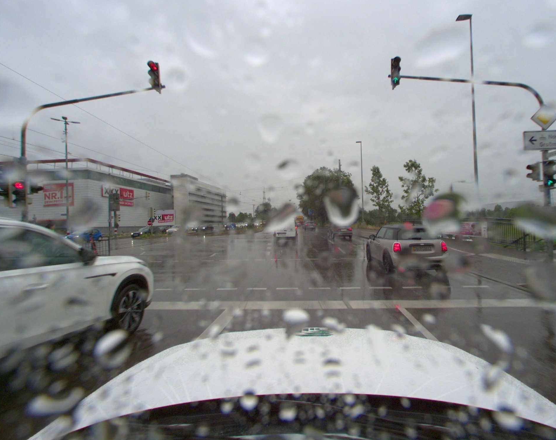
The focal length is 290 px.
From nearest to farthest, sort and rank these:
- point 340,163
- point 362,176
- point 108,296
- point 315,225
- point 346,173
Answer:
point 108,296 → point 362,176 → point 315,225 → point 340,163 → point 346,173

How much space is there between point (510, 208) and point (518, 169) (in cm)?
128

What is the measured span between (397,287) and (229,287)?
4213 mm

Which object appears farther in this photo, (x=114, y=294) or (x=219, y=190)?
(x=219, y=190)

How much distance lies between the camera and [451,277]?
702cm

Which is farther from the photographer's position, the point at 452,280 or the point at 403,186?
the point at 403,186

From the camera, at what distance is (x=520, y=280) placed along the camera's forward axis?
20.8 ft

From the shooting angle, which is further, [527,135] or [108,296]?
[527,135]

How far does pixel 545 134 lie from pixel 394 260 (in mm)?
6500

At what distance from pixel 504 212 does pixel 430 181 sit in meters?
17.2

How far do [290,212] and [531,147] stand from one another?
1379 centimetres

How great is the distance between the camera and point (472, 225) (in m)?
14.7

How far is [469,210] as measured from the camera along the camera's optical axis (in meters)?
6.84

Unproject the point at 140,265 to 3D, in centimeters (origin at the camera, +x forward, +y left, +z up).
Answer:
(443, 200, -67)

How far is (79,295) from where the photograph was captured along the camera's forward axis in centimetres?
332

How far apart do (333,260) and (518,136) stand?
24.3ft

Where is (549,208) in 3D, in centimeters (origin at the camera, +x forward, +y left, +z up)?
(815, -853, 36)

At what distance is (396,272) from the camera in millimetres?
7170

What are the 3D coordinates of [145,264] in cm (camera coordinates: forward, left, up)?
(459, 200, -67)

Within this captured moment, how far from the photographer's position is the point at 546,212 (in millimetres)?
8226

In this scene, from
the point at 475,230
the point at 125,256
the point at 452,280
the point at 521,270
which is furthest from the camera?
the point at 475,230

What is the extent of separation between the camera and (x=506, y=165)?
8.80 meters

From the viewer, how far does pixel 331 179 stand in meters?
68.3
